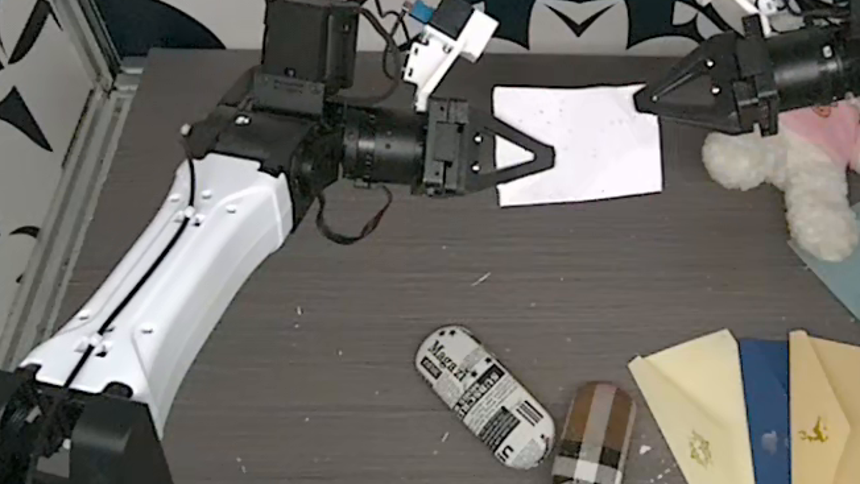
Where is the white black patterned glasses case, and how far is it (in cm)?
(468, 379), 92.2 cm
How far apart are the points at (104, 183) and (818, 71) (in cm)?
79.9
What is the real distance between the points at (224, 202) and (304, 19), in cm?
14.8
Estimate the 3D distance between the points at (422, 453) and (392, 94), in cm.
38.0
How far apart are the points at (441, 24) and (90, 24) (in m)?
0.652
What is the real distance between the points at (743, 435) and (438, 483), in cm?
28.2
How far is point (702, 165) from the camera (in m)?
1.003
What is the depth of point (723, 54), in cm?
71.9
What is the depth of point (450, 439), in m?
0.919
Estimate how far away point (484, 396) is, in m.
0.916
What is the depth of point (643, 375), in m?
0.957
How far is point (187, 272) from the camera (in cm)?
52.8
